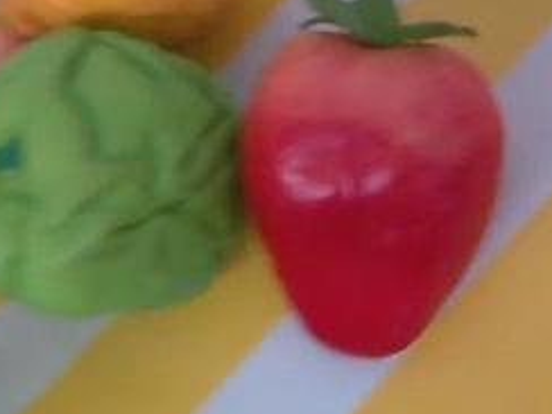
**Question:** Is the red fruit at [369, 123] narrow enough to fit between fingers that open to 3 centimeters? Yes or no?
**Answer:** No.

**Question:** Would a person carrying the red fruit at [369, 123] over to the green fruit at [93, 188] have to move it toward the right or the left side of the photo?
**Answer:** Left.

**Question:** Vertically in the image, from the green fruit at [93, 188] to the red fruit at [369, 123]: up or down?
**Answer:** Up.

